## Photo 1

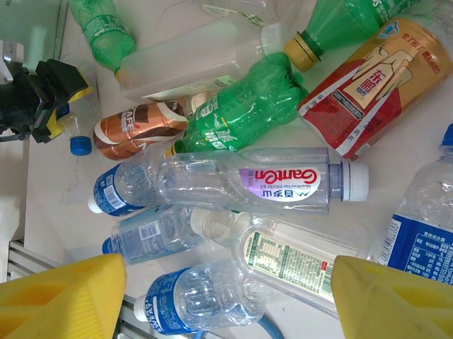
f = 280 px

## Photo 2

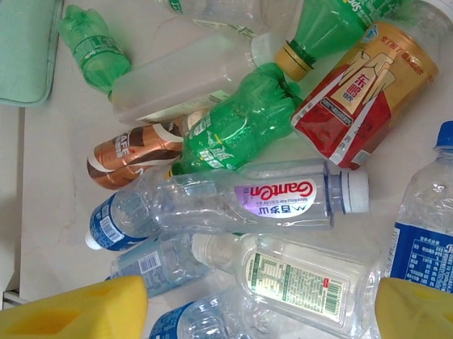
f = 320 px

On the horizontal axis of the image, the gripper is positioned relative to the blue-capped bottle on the left.
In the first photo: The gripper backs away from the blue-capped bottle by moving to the left.
